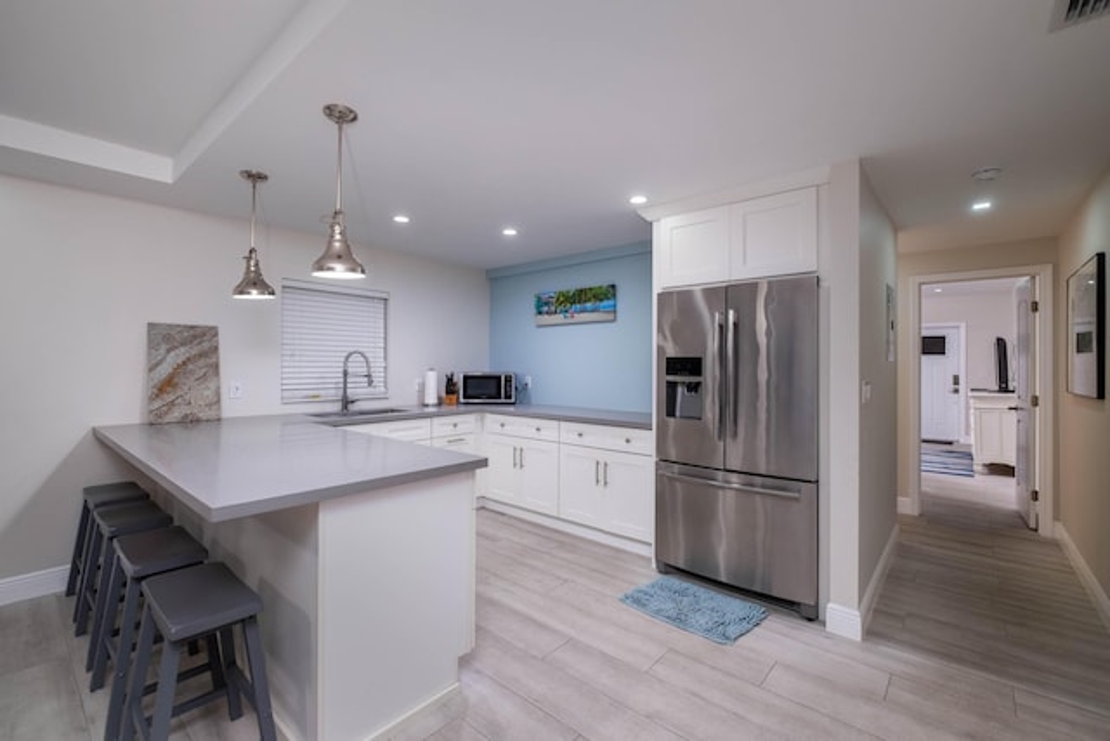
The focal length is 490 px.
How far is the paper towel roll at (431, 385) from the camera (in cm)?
459.4
